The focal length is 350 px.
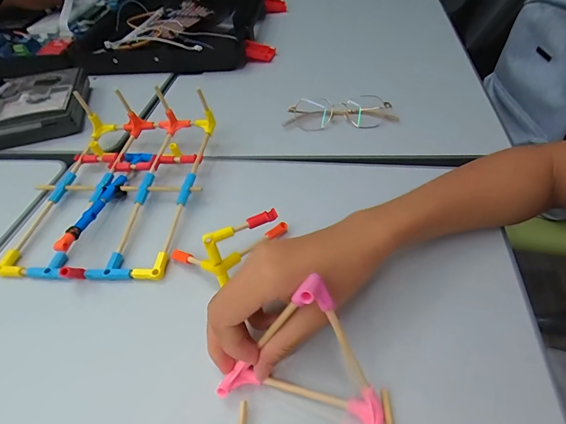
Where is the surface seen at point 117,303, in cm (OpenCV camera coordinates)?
(-14.5, 8.2, 32.8)

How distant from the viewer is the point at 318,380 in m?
0.256

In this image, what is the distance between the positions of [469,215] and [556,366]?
214 millimetres

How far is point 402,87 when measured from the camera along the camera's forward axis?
83.0 centimetres

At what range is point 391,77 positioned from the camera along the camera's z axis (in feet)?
2.817

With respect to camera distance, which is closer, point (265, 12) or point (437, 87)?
point (437, 87)

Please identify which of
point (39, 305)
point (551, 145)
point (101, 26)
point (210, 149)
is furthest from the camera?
point (101, 26)

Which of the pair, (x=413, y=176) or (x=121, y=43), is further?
(x=121, y=43)

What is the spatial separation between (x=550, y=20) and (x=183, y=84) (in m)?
0.610

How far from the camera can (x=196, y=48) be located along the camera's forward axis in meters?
0.581

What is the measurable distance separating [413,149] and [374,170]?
0.500 m

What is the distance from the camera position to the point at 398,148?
2.805 feet

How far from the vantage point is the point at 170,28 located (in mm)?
693

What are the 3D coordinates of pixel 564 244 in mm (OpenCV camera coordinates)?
(546, 63, 618)

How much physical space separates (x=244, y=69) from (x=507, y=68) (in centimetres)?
49.3

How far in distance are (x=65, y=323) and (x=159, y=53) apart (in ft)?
1.501

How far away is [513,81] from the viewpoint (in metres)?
0.607

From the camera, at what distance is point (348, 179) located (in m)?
0.413

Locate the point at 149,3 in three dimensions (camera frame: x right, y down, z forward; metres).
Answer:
(-0.306, -0.490, 0.856)

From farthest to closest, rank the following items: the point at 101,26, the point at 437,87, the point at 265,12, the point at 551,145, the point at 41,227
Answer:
the point at 265,12 > the point at 101,26 > the point at 437,87 > the point at 41,227 > the point at 551,145

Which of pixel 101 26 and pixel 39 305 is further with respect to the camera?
pixel 101 26

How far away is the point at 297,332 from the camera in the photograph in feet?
0.768

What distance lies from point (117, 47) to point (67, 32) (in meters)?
0.099
